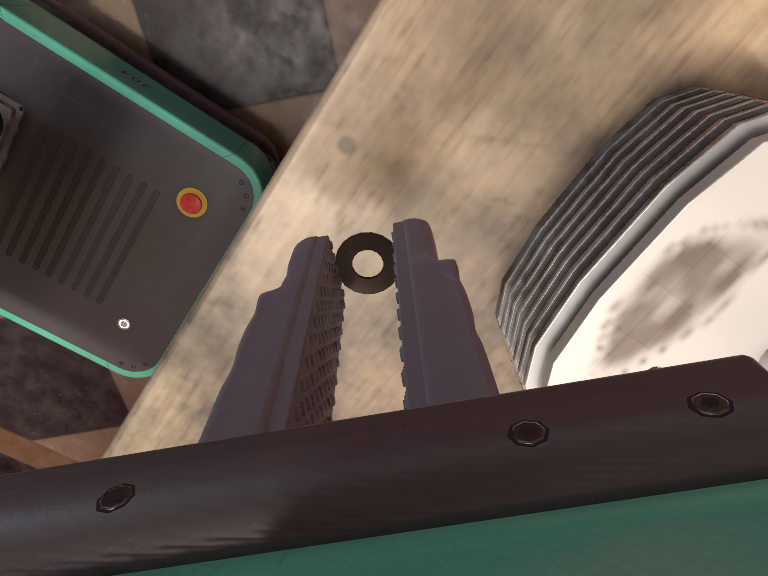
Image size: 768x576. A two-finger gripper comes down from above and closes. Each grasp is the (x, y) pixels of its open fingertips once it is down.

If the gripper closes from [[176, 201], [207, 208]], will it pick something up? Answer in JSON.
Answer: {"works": true}

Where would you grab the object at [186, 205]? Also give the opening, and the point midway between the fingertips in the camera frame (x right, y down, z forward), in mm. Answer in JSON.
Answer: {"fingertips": [[178, 189], [206, 214]], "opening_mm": 56, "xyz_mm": [-298, -134, 905]}

